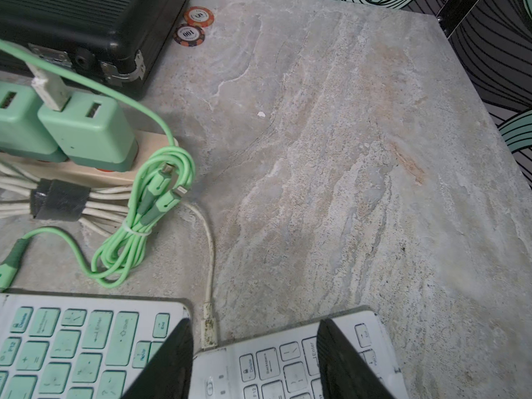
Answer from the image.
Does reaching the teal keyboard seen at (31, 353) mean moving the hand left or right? Left.
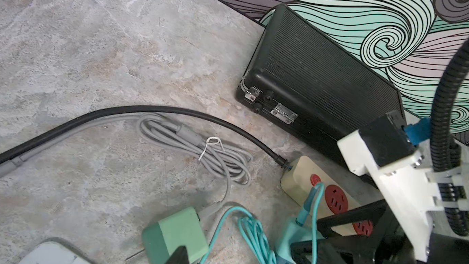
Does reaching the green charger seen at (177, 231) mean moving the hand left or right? Left.
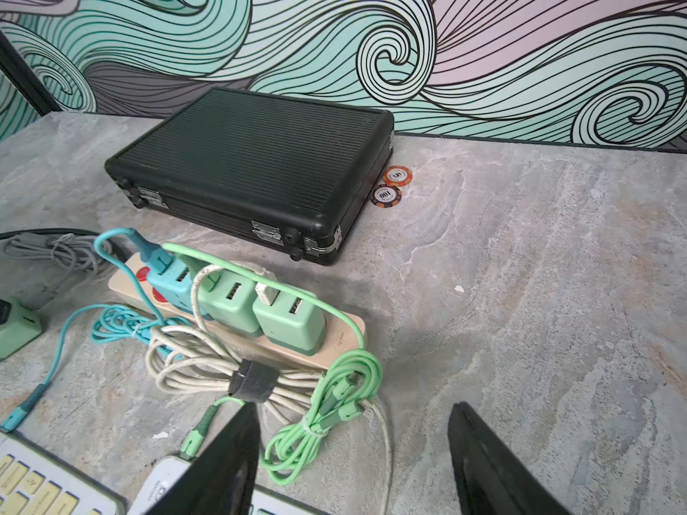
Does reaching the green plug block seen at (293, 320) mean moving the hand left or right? Left.
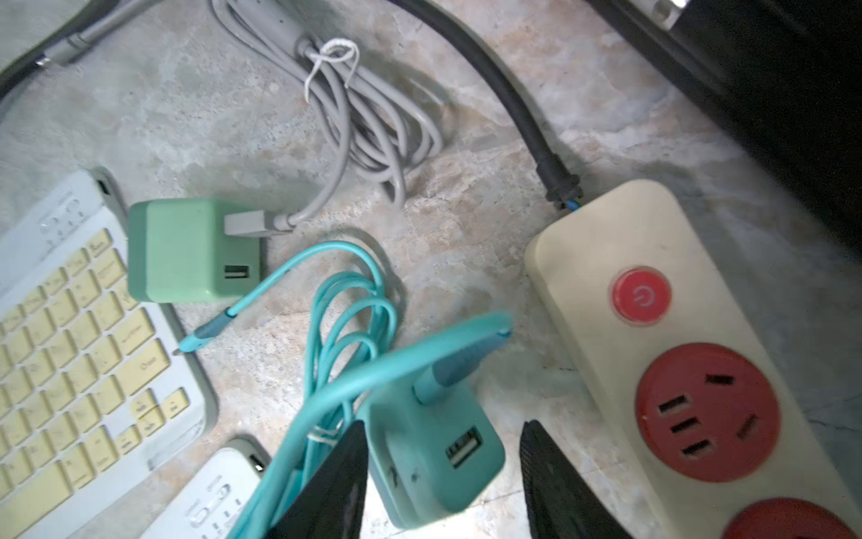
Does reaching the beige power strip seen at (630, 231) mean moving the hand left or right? Right.
